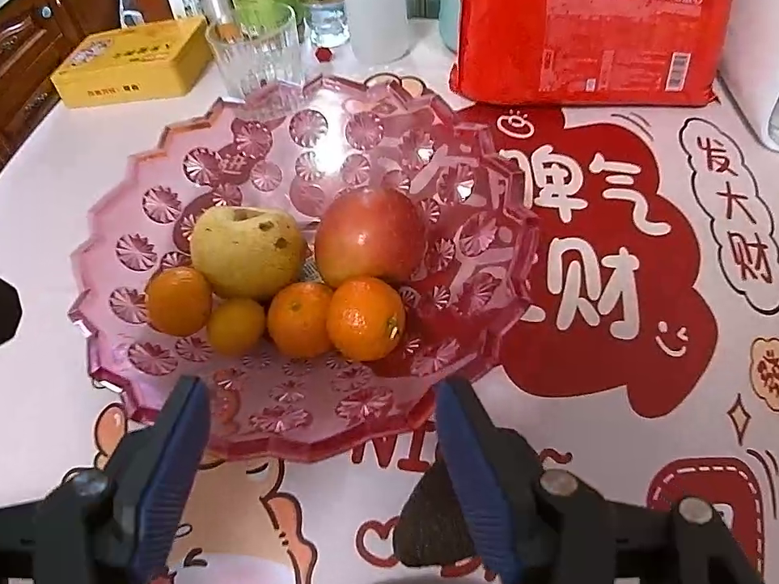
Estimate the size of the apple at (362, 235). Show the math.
Physical size ~ 6.4 cm
Edges: (315, 239), (425, 231)
Size in pixels = sqrt((425 - 315)**2 + (239 - 231)**2) = 110 px
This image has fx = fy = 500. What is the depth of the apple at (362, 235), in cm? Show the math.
Distance from the camera = focal length * physical size / size in pixels = 500 * 6.4 / 110 = 29.1 cm
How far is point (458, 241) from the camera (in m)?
0.30
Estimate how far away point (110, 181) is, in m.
0.43
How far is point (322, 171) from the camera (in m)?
0.37
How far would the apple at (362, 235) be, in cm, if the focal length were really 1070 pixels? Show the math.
Distance from the camera = focal length * physical size / size in pixels = 1070 * 6.4 / 110 = 62.3 cm
